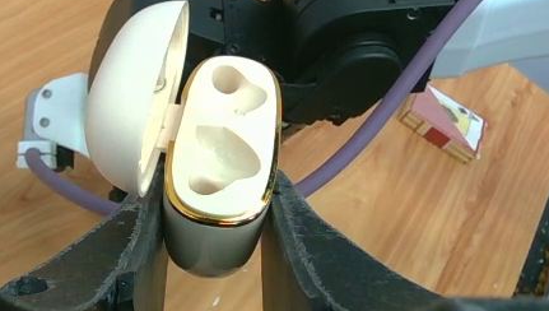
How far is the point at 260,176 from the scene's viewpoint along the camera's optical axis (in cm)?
11.2

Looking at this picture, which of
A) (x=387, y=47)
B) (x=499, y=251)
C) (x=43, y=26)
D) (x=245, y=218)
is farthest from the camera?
(x=499, y=251)

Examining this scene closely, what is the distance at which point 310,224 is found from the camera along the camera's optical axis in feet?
0.349

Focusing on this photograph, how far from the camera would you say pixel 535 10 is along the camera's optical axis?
0.250 meters

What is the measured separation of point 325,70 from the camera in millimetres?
240

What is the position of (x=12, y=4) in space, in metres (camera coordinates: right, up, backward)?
(-0.262, 0.150, -0.516)

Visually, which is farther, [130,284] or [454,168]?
[454,168]

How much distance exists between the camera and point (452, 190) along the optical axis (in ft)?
2.041

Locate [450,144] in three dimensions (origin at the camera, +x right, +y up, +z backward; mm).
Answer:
(197, 14, -645)

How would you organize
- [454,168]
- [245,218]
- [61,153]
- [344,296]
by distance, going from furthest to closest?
1. [454,168]
2. [61,153]
3. [245,218]
4. [344,296]

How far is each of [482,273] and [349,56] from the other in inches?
16.14

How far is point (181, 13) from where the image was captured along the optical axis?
11.8 centimetres

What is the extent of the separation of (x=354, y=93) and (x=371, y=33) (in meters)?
0.029

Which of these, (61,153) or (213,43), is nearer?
(213,43)

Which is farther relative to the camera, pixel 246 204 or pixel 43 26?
pixel 43 26

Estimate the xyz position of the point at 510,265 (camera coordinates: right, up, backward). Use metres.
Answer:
(0.237, -0.110, -0.592)

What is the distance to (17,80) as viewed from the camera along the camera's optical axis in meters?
0.472

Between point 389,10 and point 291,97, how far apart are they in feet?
0.190

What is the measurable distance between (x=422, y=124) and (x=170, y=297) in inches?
14.14

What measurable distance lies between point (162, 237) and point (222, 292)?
1.133ft

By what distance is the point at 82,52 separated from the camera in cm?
51.9

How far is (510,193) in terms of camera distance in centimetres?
65.6

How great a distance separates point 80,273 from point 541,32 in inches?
9.76
